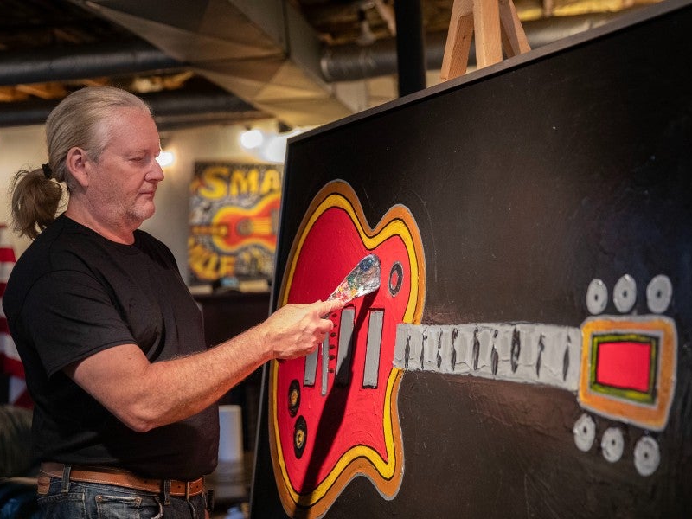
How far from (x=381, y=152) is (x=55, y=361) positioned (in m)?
0.67

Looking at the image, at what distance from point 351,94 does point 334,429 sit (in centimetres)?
488

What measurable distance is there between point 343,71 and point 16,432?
10.1 feet

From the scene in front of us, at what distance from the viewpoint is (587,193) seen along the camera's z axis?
3.40 feet

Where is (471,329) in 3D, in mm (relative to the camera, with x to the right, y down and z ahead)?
(192, 106, 1235)

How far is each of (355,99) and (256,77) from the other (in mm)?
1479

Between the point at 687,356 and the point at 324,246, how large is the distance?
0.90 meters

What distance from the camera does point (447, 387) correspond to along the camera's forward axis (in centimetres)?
127

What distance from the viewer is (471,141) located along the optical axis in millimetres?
1264

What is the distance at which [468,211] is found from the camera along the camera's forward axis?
1260 millimetres

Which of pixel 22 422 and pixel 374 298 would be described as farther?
pixel 22 422

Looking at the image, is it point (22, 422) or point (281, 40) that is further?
point (281, 40)

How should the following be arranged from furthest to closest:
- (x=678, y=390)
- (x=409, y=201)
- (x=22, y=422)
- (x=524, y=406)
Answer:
(x=22, y=422) > (x=409, y=201) > (x=524, y=406) > (x=678, y=390)

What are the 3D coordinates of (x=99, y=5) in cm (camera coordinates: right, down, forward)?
(-110, -113, 360)

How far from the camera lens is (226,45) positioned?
13.9ft

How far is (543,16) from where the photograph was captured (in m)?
5.85

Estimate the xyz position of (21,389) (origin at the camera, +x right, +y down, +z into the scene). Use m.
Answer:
(-2.36, 0.95, 5.87)

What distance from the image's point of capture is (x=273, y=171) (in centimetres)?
763

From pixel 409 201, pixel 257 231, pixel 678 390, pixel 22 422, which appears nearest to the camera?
pixel 678 390

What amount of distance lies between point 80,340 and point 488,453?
2.18 feet

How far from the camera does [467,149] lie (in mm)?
1273

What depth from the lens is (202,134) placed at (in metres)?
7.85

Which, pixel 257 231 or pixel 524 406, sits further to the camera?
pixel 257 231
